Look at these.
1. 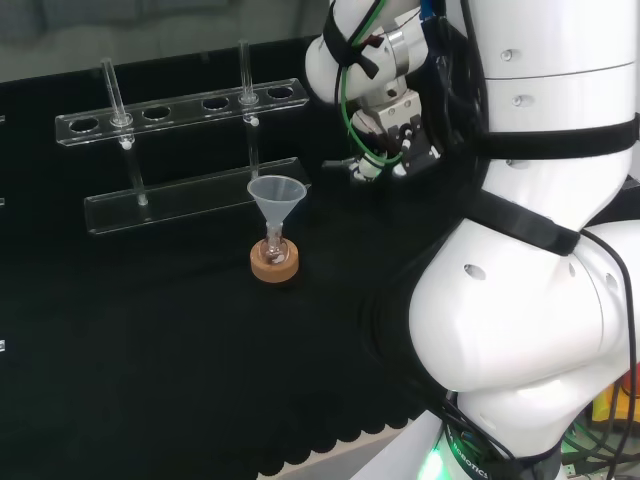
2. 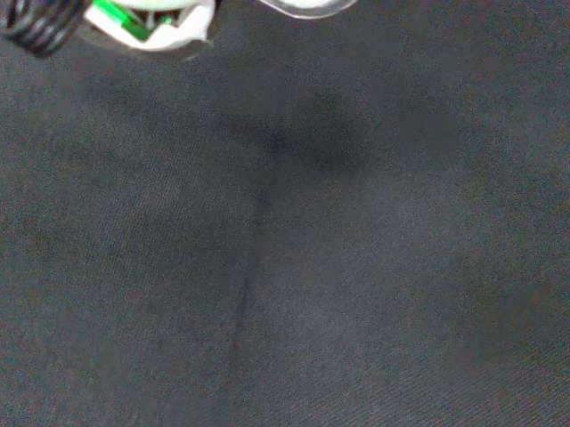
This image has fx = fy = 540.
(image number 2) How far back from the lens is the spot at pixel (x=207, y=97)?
16.4 centimeters
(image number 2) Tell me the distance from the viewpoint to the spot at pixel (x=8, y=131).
14.3 centimeters
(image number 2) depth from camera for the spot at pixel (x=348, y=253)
14.8 centimeters
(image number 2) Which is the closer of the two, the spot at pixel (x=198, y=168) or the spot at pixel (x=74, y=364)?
the spot at pixel (x=74, y=364)
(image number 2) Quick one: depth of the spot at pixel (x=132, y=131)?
15.2 centimeters
